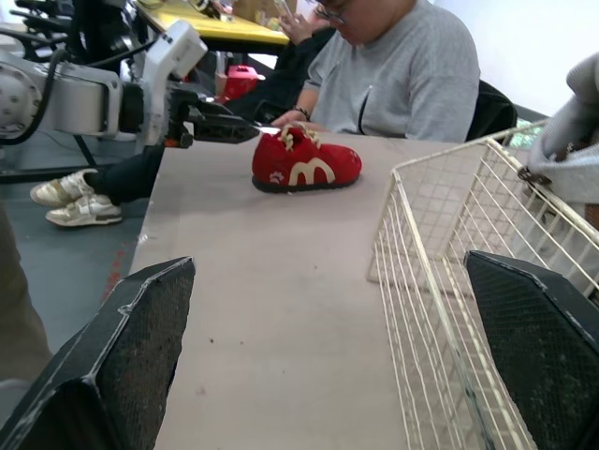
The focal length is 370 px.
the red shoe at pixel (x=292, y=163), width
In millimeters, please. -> 73
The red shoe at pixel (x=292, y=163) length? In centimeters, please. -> 13.1
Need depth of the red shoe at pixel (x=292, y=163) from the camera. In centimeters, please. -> 42.9
